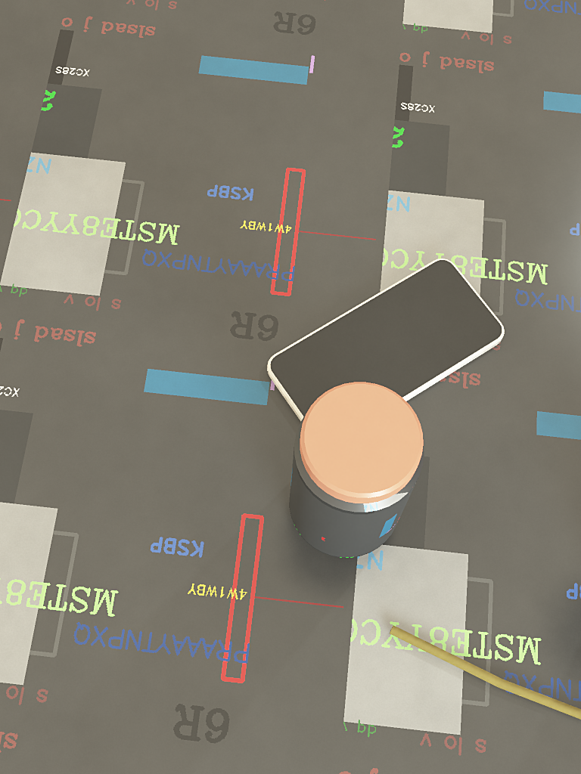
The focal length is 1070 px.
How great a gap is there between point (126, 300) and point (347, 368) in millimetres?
166

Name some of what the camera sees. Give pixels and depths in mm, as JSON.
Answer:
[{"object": "phone", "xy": [392, 339], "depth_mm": 749}]

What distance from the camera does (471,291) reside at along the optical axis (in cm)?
76.5

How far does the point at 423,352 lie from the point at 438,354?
0.011m

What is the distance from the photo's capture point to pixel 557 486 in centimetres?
72.1

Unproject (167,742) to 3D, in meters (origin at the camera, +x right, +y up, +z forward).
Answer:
(-0.075, -0.218, 0.652)

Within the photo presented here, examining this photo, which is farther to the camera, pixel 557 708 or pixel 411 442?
pixel 557 708

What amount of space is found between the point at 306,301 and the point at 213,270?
0.234 feet

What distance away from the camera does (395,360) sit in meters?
0.743

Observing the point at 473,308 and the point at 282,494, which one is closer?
the point at 282,494

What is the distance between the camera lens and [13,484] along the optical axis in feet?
2.334

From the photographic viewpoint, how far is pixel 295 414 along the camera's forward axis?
0.735 m

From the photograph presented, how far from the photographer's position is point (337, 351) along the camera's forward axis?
2.444 feet

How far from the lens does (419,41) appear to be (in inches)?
33.80

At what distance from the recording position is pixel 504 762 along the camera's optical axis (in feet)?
2.143

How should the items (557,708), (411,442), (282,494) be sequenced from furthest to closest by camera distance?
(282,494) → (557,708) → (411,442)

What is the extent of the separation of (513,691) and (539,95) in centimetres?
46.0

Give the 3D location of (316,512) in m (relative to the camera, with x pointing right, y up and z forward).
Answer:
(0.015, -0.073, 0.620)
